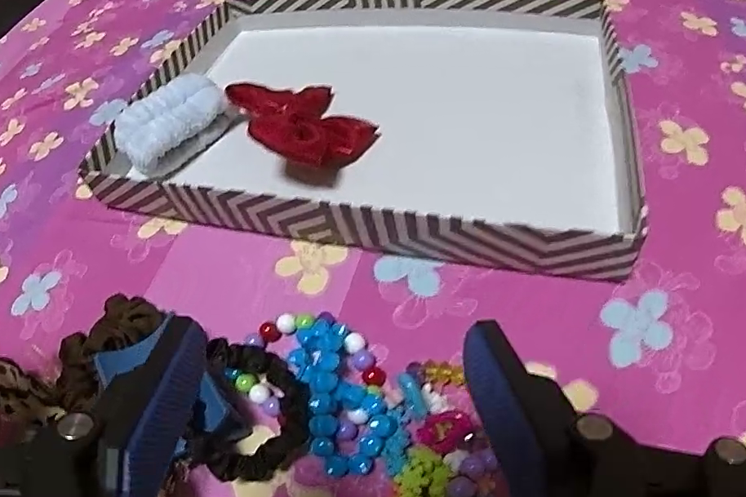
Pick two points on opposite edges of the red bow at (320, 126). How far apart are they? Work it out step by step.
True size ≈ 7.7 cm
Edge pixels: (249, 123), (376, 129)
Apparent size = √((376 − 249)² + (129 − 123)²) = 127 px
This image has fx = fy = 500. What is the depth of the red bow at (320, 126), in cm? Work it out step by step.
Depth = focal length × true size / apparent size = 500 × 7.7 / 127 = 30.3 cm
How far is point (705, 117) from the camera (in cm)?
25.8
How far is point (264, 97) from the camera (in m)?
0.324
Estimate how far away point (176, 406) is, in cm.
9.3
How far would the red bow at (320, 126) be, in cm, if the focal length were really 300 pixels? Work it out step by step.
Depth = focal length × true size / apparent size = 300 × 7.7 / 127 = 18.2 cm
